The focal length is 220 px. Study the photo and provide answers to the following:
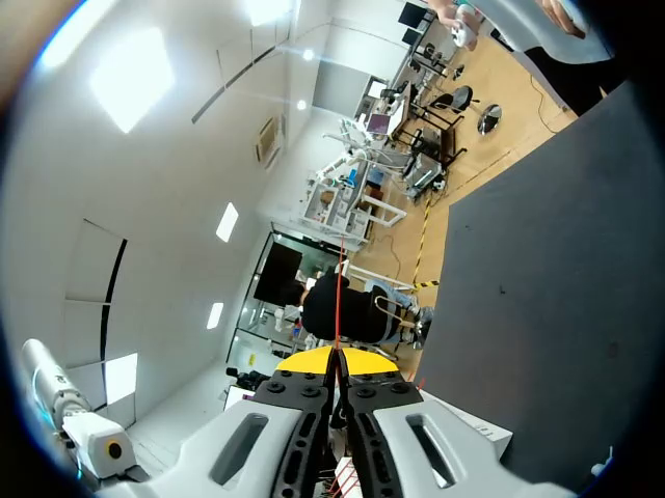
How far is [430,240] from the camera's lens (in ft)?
6.81

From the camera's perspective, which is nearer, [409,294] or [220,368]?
[409,294]

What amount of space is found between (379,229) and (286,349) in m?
3.89

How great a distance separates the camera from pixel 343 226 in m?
4.68

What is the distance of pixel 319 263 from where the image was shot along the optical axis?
5.95m

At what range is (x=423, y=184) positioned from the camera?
236.3cm

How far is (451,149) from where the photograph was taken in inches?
79.99

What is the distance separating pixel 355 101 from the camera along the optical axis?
180.99 inches

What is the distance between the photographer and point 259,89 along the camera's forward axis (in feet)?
7.58

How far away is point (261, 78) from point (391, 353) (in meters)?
3.81

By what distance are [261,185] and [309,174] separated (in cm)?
116.9

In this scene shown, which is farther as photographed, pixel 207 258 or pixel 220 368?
pixel 220 368

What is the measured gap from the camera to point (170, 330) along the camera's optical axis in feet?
7.72

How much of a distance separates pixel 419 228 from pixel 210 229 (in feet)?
9.50

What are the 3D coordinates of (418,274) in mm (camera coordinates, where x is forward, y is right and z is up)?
(2110, 814, -211)

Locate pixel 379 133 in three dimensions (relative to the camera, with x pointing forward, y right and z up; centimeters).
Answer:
(191.0, 41.5, 119.3)

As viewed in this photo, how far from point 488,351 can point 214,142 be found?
286.6 cm

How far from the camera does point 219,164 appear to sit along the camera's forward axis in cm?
240.4

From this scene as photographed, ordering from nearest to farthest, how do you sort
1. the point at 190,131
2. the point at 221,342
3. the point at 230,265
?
the point at 190,131 → the point at 230,265 → the point at 221,342

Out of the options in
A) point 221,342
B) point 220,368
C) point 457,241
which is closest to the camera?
point 457,241

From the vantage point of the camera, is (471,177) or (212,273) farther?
(212,273)

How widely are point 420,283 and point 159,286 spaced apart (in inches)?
113.54

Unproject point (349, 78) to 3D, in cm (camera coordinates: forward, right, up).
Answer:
(394.6, 27.9, 414.5)
